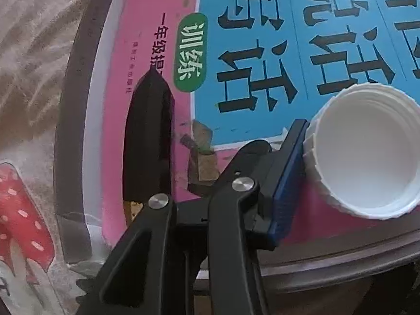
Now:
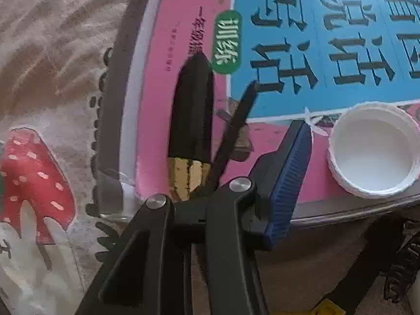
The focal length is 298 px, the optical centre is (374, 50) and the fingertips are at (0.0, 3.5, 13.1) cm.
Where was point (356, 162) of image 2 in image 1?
[350, 182]
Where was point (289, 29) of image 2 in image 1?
[262, 29]
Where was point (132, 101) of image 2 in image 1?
[94, 129]
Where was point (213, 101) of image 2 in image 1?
[173, 126]
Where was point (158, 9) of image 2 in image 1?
[119, 20]
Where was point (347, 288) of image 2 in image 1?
out of view
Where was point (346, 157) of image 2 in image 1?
[336, 178]
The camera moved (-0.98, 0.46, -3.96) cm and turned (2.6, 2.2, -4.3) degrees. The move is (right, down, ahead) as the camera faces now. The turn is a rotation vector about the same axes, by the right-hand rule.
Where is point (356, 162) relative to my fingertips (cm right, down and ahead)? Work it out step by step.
Same point in image 1: (350, 182)
Lens distortion: too large to triangulate
Estimated depth ≈ 13.8 cm
Right of the camera ≈ -0.9 cm
Down from the camera ≈ 5.4 cm
Offset = (right, down, depth) − fingertips = (-0.9, 5.4, 13.8) − (0.0, 3.5, 13.1) = (-0.9, 1.9, 0.7) cm
Would closing now pinch that exact spot? no
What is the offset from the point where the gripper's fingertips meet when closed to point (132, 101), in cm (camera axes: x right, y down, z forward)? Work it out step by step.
Same point in image 1: (94, 129)
Lens distortion: too large to triangulate
Estimated depth ≈ 12.8 cm
Right of the camera ≈ -13.9 cm
Down from the camera ≈ 2.9 cm
Offset = (right, down, depth) − fingertips = (-13.9, 2.9, 12.8) − (0.0, 3.5, 13.1) = (-13.9, -0.6, -0.3) cm
Would closing now pinch that exact spot? no
